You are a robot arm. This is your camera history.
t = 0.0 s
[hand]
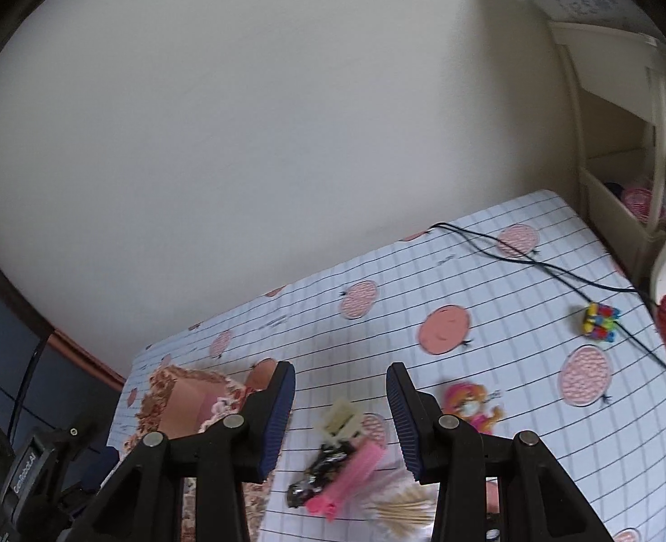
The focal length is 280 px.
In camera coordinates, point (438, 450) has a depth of 64 mm.
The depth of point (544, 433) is 169 mm.
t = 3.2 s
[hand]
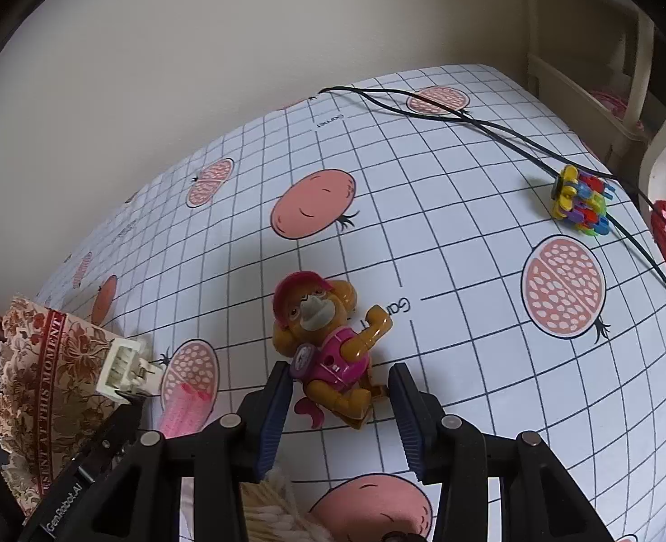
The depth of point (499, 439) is 63 mm.
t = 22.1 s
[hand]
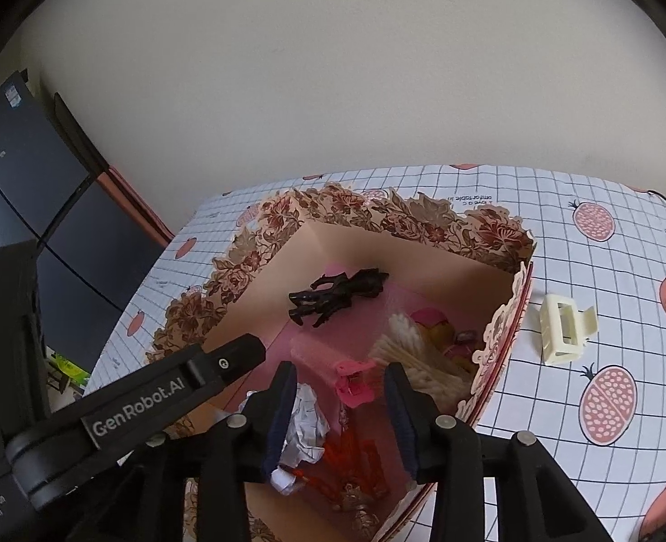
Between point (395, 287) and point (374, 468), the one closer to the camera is point (374, 468).
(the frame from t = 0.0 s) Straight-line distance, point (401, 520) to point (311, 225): 450 mm.
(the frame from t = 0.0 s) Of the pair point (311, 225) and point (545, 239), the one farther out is point (311, 225).
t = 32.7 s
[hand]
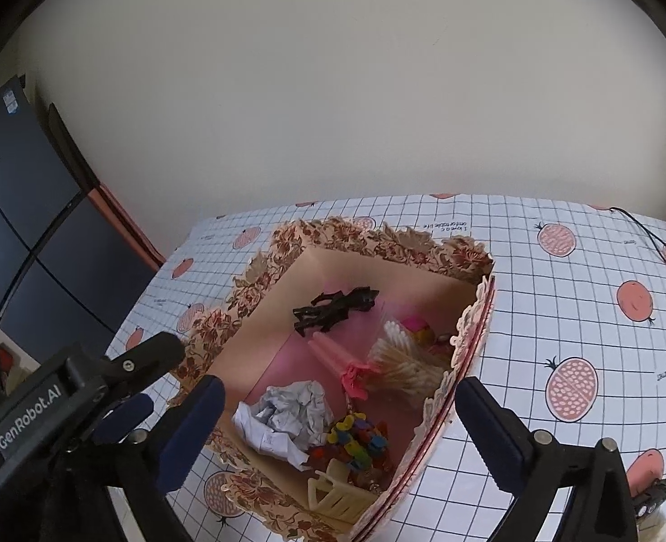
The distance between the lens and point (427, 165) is 466 mm.
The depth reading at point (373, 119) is 448 mm.
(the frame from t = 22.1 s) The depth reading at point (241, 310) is 288 mm.
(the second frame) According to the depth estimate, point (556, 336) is 109 mm from the camera.
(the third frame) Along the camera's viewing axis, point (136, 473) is 47 mm out.
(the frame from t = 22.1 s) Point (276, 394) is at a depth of 89 mm.
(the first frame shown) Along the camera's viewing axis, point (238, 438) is 68 mm out.
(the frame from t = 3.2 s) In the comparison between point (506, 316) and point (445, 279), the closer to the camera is point (506, 316).
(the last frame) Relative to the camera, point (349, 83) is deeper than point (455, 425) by 187 mm.
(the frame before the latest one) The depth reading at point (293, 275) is 327 mm.
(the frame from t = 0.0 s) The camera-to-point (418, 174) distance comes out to 420 mm.
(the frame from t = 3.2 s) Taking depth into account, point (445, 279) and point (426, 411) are 90 mm apart.
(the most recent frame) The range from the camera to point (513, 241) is 329 mm.
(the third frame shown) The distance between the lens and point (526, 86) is 258 mm.
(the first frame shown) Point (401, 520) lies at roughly 168 mm from the camera.
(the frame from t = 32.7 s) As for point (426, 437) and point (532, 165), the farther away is point (532, 165).
